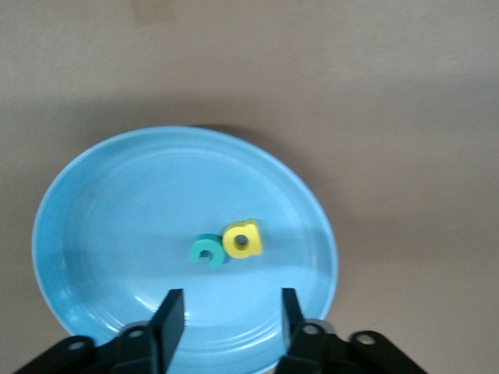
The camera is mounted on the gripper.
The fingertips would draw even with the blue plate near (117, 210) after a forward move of 1.7 in.
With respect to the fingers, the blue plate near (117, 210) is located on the left.
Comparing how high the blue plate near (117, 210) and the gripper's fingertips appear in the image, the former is higher.
